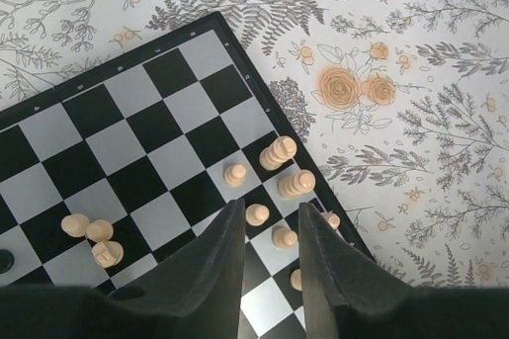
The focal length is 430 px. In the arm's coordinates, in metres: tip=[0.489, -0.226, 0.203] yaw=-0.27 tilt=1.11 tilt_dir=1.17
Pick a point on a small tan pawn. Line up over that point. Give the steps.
Small tan pawn: pixel (107, 251)
Spot straight below the gripper: (213, 233)
Gap right in the image ≈ -0.072 m
Gap up in the image ≈ -0.014 m
Image right, in the arm's axes = (cos(yaw), sin(yaw)) = (cos(-0.27), sin(-0.27)) = (0.964, -0.267)
Image up, in the arm's axes = (-sin(yaw), cos(yaw)) = (0.267, 0.964)
Move = gap right × image right + gap up × image up = -0.072 × (0.964, -0.267) + (-0.014) × (0.267, 0.964) = (-0.073, 0.006) m
Goal = tip + move = (0.489, -0.226) + (-0.073, 0.006) = (0.416, -0.220) m
Distance to move = √((-0.073)² + 0.006²) = 0.073 m
Lined up already (within 0.02 m)? 0.073 ≥ 0.02, so no
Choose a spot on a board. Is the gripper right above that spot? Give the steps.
Board: pixel (113, 148)
Spot straight below the gripper: (213, 233)
Gap right in the image ≈ -0.078 m
Gap up in the image ≈ 0.059 m
Image right, in the arm's axes = (cos(yaw), sin(yaw)) = (cos(-0.27), sin(-0.27)) = (0.964, -0.267)
Image up, in the arm's axes = (-sin(yaw), cos(yaw)) = (0.267, 0.964)
Move = gap right × image right + gap up × image up = -0.078 × (0.964, -0.267) + 0.059 × (0.267, 0.964) = (-0.059, 0.078) m
Goal = tip + move = (0.489, -0.226) + (-0.059, 0.078) = (0.430, -0.148) m
Distance to move = √((-0.059)² + 0.078²) = 0.098 m
Lined up (within 0.02 m)? 0.098 ≥ 0.02, so no
